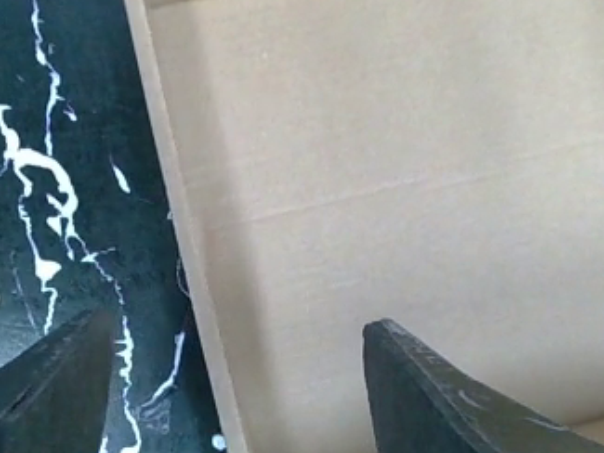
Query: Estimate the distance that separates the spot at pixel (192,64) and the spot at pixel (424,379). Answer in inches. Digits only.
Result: 6.7
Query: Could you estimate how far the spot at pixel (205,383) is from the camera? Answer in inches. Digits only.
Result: 9.6
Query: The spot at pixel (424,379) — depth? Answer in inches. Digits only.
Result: 4.4
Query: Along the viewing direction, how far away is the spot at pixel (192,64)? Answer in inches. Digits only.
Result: 9.8
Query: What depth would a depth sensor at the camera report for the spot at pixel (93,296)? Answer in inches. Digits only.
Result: 9.4
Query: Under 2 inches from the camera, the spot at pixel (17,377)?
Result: no
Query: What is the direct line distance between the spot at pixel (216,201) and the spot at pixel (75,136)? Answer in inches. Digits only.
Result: 2.1
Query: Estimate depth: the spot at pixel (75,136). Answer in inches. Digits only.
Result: 9.6
